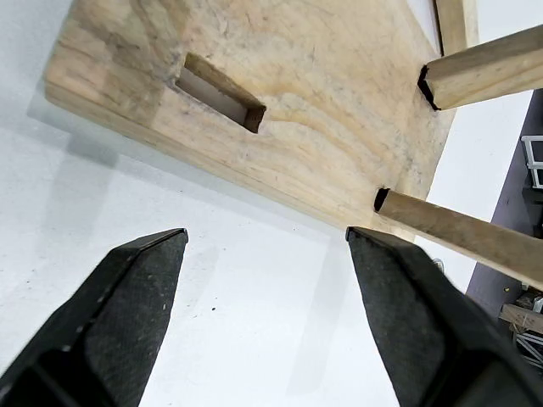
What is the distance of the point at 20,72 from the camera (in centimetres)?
8.6

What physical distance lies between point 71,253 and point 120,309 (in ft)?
0.213

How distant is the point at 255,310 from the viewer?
165mm

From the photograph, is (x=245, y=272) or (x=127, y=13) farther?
(x=245, y=272)

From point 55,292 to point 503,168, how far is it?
1.733ft

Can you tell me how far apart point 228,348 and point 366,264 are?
112mm

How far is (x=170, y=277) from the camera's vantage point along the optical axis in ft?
0.286

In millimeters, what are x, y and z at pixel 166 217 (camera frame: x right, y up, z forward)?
(-49, 1, 123)

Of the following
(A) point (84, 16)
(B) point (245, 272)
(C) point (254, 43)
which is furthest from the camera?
(B) point (245, 272)

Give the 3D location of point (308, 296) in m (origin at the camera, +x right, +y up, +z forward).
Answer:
(0.029, -0.057, 0.189)

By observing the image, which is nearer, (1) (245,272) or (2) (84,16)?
(2) (84,16)

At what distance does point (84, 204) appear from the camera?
105mm

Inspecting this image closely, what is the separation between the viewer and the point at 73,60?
0.247ft

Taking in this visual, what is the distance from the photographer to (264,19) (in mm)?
101

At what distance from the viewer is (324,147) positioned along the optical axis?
135 mm

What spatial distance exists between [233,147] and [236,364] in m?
0.134

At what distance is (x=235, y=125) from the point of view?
4.15 inches

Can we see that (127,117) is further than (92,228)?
No

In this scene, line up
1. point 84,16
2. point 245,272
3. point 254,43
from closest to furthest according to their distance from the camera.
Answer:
point 84,16 < point 254,43 < point 245,272

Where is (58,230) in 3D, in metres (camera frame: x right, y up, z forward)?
(-0.083, -0.004, 0.101)

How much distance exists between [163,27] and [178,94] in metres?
0.020

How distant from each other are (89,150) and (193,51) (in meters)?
0.056

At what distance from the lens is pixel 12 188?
0.092 meters
